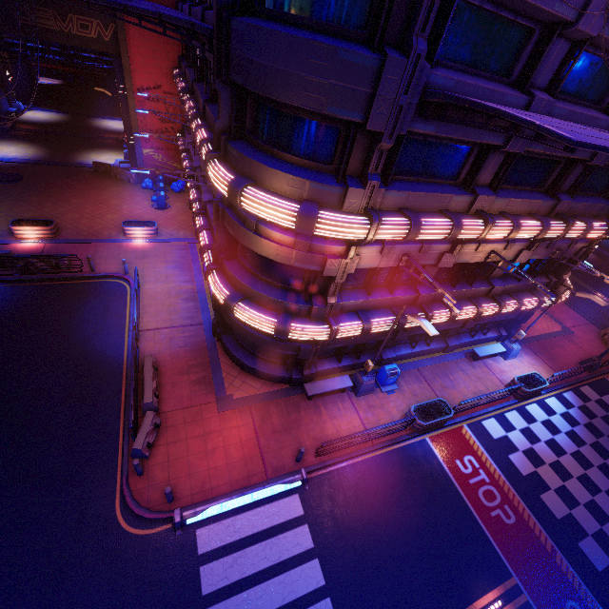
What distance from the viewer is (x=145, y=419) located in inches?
467

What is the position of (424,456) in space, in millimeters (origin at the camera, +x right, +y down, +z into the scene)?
(5599, 7060, 14164)

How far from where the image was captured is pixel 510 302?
16.5m

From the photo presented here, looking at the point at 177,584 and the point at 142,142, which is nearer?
the point at 177,584

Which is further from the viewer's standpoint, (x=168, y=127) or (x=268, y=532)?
(x=168, y=127)

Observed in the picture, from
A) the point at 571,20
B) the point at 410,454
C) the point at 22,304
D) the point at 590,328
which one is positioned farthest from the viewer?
the point at 590,328

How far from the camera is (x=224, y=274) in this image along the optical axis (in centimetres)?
1327

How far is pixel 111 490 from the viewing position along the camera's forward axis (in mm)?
10844

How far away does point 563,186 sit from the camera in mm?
13062

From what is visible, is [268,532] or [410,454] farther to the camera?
[410,454]

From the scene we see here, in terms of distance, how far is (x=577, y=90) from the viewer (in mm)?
10336

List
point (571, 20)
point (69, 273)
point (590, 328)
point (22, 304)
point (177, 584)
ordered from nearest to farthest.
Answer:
point (571, 20) < point (177, 584) < point (22, 304) < point (69, 273) < point (590, 328)

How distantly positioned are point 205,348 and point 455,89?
47.7 feet

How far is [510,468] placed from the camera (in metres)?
14.6

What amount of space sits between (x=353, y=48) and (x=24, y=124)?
43.6 m

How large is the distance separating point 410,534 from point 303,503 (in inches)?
169

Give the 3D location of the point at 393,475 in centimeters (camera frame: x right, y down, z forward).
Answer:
(386, 742, 1323)

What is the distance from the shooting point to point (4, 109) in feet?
113

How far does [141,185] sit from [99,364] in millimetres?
20395

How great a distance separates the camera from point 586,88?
10422 mm

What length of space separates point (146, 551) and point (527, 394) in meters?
19.8

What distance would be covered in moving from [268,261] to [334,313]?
3.43 metres

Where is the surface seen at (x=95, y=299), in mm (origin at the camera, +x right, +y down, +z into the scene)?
(-11822, -296, 17234)
